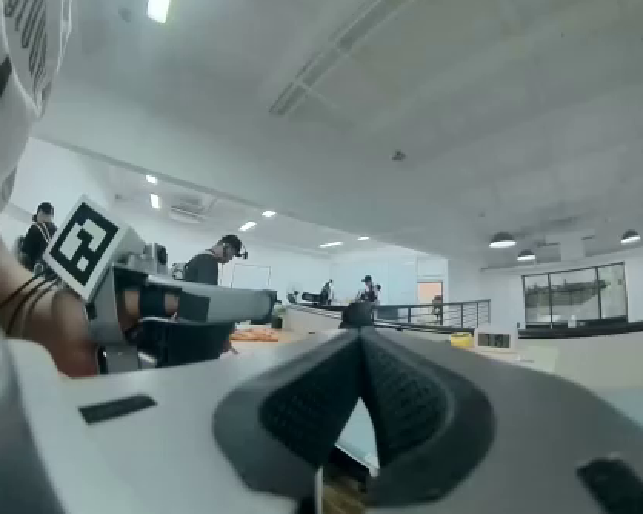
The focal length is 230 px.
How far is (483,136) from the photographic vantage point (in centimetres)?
267.9

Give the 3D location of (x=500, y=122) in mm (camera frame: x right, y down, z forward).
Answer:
(2537, -1865, 2323)

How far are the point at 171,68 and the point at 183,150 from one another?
1074 millimetres

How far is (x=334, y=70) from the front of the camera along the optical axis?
1.921 meters

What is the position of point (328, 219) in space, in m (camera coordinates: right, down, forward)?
(0.094, -0.540, 3.318)

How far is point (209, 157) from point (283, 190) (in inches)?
39.18

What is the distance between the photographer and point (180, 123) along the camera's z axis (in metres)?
2.290

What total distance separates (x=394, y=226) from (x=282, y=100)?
2.734m

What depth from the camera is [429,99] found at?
2.306m

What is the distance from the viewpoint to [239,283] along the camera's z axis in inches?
239.80

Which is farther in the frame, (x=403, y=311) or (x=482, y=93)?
(x=403, y=311)

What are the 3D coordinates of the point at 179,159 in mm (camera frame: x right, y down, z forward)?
(-1653, -1030, 2333)

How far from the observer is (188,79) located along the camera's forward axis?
7.311 ft

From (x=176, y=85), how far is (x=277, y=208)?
202.9 centimetres

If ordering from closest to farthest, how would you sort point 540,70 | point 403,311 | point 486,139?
1. point 540,70
2. point 486,139
3. point 403,311

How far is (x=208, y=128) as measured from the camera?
244.6cm

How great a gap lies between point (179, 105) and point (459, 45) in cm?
326.1

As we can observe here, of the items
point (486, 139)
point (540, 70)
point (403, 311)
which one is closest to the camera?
point (540, 70)

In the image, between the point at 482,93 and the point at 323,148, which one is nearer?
the point at 482,93

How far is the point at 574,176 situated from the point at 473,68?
136.73 inches

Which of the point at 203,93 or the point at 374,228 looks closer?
the point at 203,93

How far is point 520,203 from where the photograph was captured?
4.003 meters

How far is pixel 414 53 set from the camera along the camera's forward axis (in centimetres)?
171.7
